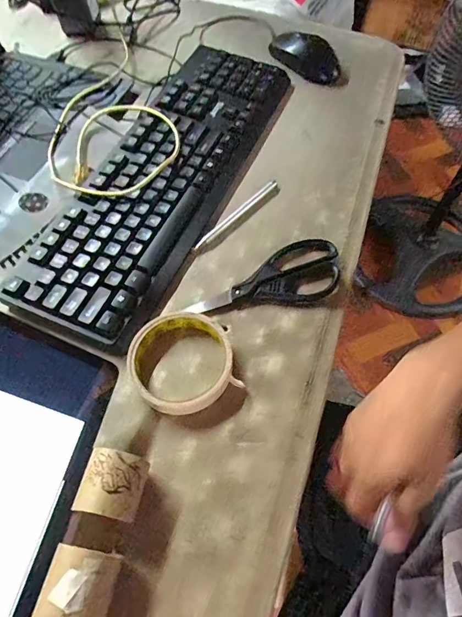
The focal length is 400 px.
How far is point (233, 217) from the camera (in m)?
0.420
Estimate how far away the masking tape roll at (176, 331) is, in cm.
34.0
